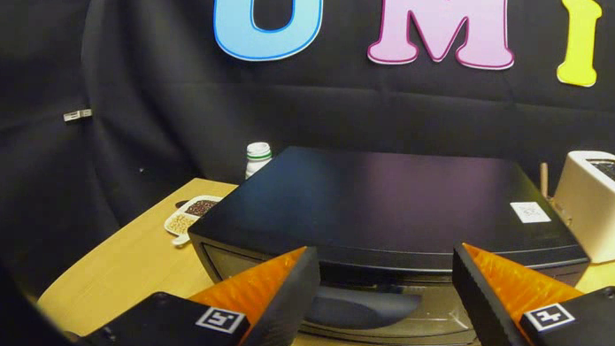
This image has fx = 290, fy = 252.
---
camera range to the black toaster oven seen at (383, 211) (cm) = 24
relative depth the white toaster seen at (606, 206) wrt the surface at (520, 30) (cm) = -23
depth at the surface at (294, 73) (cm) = 67
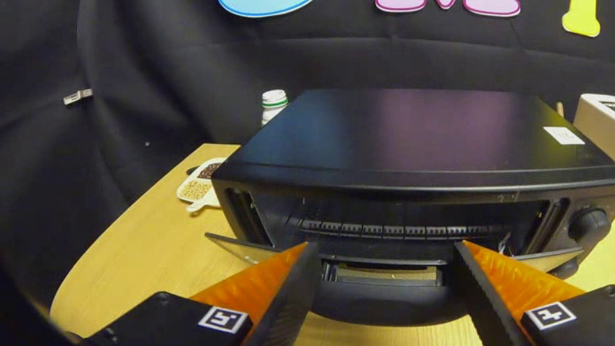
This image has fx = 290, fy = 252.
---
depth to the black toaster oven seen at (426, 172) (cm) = 18
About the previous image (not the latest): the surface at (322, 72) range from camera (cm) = 66
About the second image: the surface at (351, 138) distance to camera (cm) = 23
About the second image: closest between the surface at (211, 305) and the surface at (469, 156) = surface at (211, 305)
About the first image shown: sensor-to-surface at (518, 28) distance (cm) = 48
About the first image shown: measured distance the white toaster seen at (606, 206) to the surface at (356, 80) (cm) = 61
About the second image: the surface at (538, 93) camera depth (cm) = 57
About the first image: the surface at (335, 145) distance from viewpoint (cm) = 73
